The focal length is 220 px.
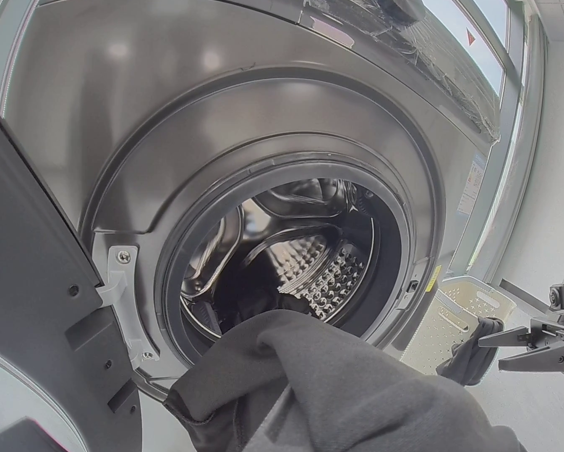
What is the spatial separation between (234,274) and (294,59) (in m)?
0.463

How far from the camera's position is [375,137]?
199mm

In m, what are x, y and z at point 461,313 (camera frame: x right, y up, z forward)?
(0.510, -0.247, 0.463)

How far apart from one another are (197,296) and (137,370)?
327 mm

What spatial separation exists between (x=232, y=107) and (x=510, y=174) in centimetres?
238.7

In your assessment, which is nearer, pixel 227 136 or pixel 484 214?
pixel 227 136

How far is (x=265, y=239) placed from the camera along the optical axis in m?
0.516

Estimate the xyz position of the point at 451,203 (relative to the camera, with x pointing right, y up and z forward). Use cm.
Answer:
(25.5, 3.9, 27.0)

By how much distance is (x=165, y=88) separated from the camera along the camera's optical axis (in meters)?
0.128

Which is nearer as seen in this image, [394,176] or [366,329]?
[394,176]

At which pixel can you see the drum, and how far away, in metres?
[314, 261], 0.602 metres

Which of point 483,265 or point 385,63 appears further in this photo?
point 483,265

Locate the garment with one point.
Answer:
[356, 403]

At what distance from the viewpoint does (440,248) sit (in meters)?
0.299

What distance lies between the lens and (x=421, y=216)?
0.263m

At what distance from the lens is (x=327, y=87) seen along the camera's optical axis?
166 mm

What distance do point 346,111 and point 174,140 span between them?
14.3cm

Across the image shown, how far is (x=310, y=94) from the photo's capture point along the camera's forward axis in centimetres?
16.5

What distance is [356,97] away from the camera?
0.577ft
